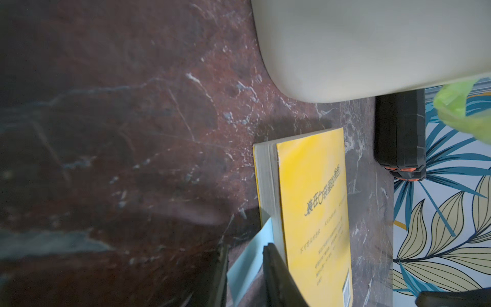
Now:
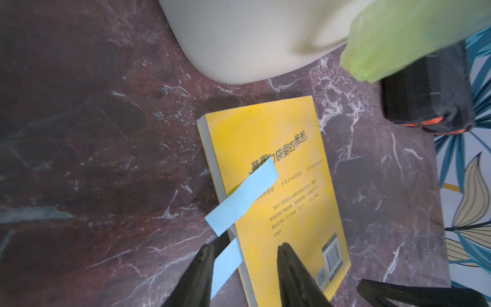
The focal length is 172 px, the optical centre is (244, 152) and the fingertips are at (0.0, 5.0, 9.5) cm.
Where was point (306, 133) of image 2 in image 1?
[340, 167]
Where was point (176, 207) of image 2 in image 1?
[230, 236]
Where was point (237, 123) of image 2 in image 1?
[301, 155]
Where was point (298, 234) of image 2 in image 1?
[331, 278]
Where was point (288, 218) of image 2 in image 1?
[326, 262]
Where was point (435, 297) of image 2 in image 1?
out of view
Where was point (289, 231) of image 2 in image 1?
[326, 276]
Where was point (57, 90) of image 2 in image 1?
[124, 51]
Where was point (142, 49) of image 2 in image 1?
[225, 31]
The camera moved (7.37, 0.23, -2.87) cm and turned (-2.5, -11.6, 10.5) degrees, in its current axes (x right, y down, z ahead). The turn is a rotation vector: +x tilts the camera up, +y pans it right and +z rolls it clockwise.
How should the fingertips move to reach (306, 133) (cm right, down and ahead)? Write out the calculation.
Match in image 1: (340, 167)
Lens distortion: small
With the camera's turn undone = (340, 167) rotated by (2.5, 11.6, -10.5) degrees = (393, 137)
Parallax in x = 393 - 306 = 87 px
Pixels from centre = 393 - 244 = 149 px
Depth = (focal length × move right - pixels from centre × move ahead) / parallax = (172 × 7.37 - 149 × (-2.87)) / 87 = (1267.64 - (-427.63)) / 87 = 1695.27 / 87 = 19.5 cm
Right of the camera ≈ 7.0 cm
Down from the camera ≈ -2.0 cm
Offset = (right, down, depth) - fingertips = (7.0, -2.0, 19.5) - (0.0, 5.0, 9.5) = (7.0, -7.0, 10.0) cm
If I closed now, would that point be between the fingertips? no
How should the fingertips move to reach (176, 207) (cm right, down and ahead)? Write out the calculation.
Match in image 1: (230, 236)
Lens distortion: small
With the camera's turn undone = (230, 236) rotated by (2.5, 11.6, -10.5) degrees = (280, 226)
Parallax in x = 280 - 176 = 104 px
Pixels from centre = 280 - 244 = 36 px
Depth = (focal length × move right - pixels from centre × move ahead) / parallax = (172 × 7.37 - 36 × (-2.87)) / 104 = (1267.64 - (-103.32)) / 104 = 1370.96 / 104 = 13.2 cm
Right of the camera ≈ -5.2 cm
Down from the camera ≈ 3.9 cm
Offset = (right, down, depth) - fingertips = (-5.2, 3.9, 13.2) - (0.0, 5.0, 9.5) = (-5.2, -1.1, 3.7) cm
If I closed now, would that point be between the fingertips? no
